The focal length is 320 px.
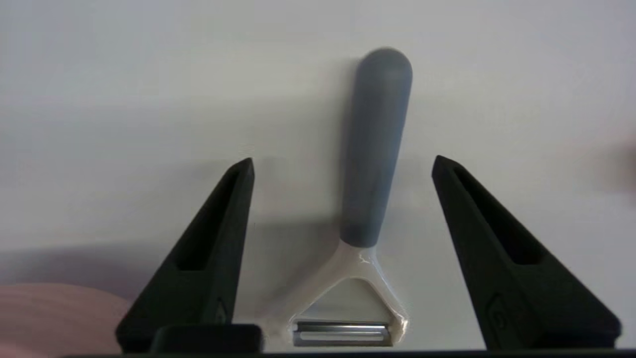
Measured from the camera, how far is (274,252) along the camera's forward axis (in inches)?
6.16

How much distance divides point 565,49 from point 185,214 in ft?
0.65

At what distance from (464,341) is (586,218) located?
9.3 cm

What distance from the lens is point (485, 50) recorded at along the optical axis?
0.15m

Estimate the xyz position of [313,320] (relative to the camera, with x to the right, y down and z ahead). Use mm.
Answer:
(-5, 71, 165)

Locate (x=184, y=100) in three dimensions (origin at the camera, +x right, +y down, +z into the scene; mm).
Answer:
(-61, -36, 140)

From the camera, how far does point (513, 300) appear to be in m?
0.07

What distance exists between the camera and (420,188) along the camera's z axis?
0.16 metres

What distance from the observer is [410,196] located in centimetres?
15.8

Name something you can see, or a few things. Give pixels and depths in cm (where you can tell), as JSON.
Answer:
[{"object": "bowl", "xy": [44, 318]}, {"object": "peeler", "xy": [370, 199], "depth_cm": 14.3}]

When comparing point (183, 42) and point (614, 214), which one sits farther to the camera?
point (614, 214)

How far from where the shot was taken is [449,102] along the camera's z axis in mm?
152

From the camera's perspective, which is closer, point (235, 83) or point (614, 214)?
point (235, 83)

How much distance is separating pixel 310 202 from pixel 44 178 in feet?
0.39

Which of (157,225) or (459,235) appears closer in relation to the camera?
(459,235)

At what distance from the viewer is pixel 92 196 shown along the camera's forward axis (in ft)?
0.47

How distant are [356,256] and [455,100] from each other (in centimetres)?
8.9

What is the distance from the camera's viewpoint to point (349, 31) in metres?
0.14
